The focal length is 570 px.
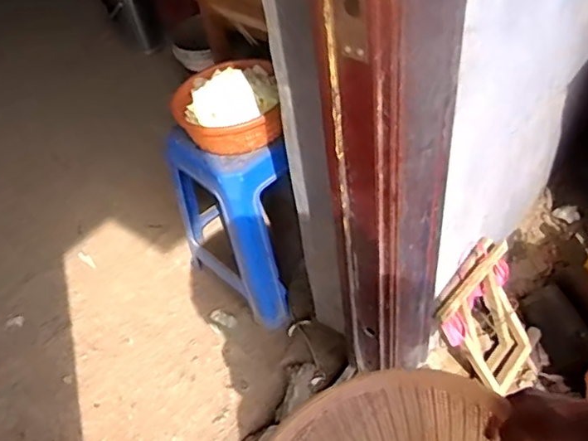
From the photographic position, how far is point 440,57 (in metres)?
0.695

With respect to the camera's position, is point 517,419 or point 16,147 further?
point 16,147

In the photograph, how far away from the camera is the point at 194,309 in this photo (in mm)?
1601

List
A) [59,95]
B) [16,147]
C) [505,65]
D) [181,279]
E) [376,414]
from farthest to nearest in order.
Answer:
1. [59,95]
2. [16,147]
3. [181,279]
4. [505,65]
5. [376,414]

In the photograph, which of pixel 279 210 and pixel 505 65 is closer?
pixel 505 65

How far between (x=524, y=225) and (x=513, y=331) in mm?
413

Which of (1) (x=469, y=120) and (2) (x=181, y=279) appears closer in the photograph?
(1) (x=469, y=120)

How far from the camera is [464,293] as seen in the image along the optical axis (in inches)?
49.94

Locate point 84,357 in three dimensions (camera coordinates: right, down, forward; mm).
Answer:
(-555, 364, 1538)

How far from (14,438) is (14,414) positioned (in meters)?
0.062

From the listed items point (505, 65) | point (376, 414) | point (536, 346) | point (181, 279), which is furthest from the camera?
point (181, 279)

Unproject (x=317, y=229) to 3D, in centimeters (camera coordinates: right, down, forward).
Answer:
(4.7, 1.8, 115.4)

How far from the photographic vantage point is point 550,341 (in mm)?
1465

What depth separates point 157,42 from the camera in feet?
8.919

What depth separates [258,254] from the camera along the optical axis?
135.6 centimetres

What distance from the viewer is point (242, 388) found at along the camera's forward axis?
141.4cm

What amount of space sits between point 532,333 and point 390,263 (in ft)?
2.393

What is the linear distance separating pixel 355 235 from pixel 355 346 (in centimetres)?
36.9

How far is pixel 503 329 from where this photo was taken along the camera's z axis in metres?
1.446

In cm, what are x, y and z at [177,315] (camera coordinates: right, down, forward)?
(-32.3, 26.3, 159.8)

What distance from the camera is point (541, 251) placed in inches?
66.59

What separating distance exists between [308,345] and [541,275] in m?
0.743

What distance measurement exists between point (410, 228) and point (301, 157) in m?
0.243
